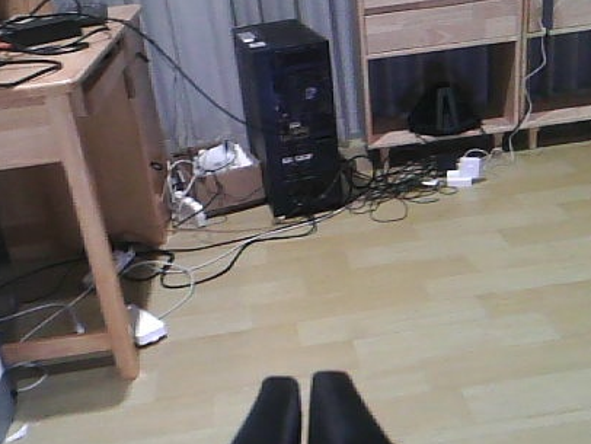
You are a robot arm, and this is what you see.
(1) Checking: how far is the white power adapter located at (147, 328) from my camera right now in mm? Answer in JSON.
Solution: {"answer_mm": 1892}
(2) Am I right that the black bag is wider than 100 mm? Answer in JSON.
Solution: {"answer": true}
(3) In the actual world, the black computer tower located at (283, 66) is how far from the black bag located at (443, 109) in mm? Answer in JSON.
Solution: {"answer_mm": 765}
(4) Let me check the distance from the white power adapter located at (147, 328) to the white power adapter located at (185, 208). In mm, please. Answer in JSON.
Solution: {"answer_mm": 758}
